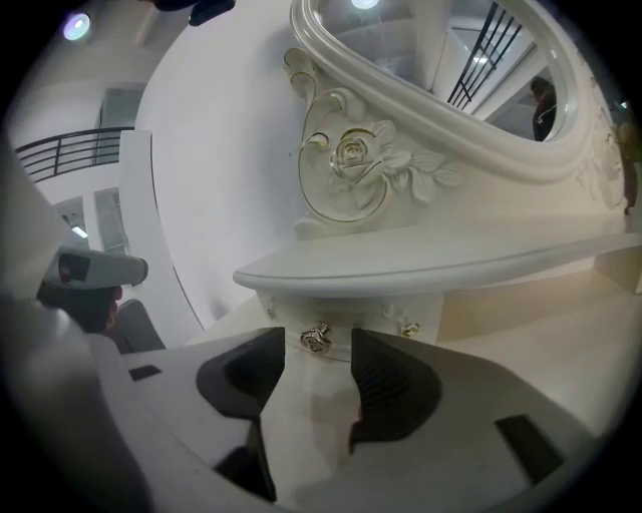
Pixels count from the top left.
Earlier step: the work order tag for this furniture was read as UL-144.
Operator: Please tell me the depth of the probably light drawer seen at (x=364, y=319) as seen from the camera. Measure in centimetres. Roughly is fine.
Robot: 9 cm, roughly.
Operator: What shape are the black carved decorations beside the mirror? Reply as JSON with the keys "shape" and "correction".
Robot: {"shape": "a flower with leaves and scrolls", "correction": "the carved decoration is white or cream with gold-coloured touches, not black"}
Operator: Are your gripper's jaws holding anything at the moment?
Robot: No, the black-tipped jaws are open with nothing held between them.
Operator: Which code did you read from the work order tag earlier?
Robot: UL-144
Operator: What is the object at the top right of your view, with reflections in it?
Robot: It is a mirror in a white, curved, ornate frame.
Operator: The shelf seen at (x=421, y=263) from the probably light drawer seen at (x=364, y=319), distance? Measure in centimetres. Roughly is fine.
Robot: ~5 cm
